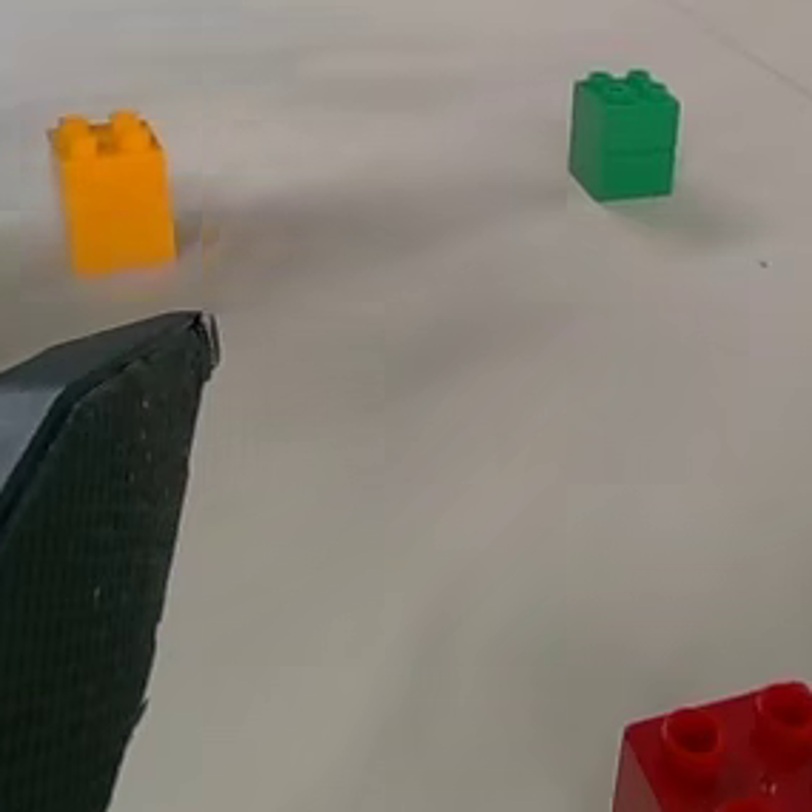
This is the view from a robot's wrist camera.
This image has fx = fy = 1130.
In the real world, how wide is the green cube near [628, 115]? Answer: 3.8 cm.
For this image, determine the depth of the green cube near [628, 115]. Answer: 40.5 cm.
